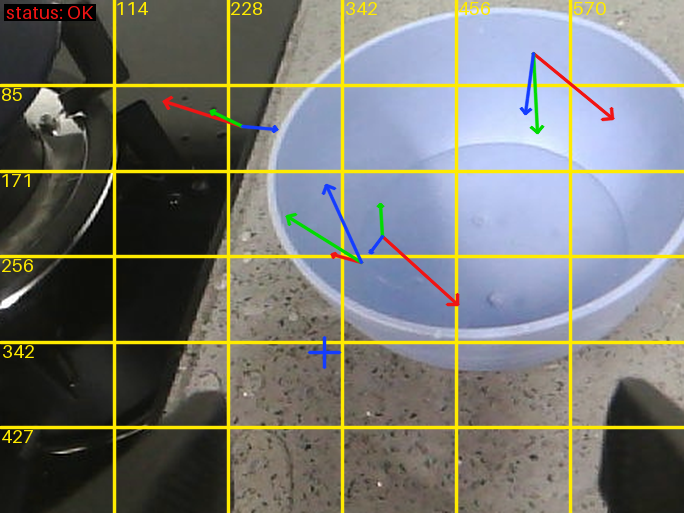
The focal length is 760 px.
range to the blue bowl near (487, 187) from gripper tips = 22 cm
